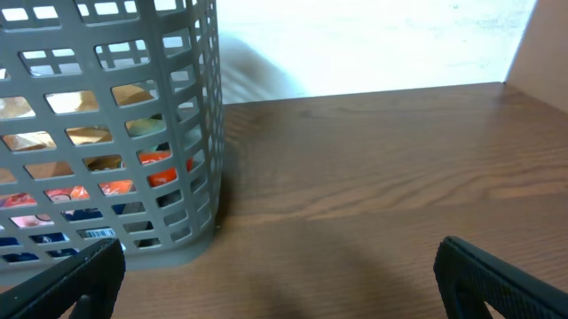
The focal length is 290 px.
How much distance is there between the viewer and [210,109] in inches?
9.85

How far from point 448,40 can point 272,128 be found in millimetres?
404

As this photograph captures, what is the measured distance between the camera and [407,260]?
0.917 ft

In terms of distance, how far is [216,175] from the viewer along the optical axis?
0.292 meters

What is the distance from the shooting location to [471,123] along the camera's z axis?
1.610ft

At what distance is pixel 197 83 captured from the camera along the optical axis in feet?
0.651

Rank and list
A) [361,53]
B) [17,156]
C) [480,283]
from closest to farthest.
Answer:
[480,283], [17,156], [361,53]

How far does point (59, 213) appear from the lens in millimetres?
210

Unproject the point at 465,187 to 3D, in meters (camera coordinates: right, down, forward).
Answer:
(0.232, 0.037, 0.361)

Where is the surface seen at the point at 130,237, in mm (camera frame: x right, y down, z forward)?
(-125, 66, 238)

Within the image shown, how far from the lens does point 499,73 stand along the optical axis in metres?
0.628

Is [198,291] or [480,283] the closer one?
[480,283]

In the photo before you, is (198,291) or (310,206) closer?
(198,291)

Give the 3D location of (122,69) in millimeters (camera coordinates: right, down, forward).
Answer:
(-86, -48, 155)

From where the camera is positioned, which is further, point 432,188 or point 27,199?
point 432,188

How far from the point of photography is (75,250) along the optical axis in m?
0.245

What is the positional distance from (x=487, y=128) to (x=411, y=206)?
255mm

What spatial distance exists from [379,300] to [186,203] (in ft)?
0.604

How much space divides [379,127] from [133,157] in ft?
1.357

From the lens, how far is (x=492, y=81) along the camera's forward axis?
63.9cm

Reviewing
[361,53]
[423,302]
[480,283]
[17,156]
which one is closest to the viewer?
[480,283]

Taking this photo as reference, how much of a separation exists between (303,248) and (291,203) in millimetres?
69

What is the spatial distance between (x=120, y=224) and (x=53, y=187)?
5.3cm
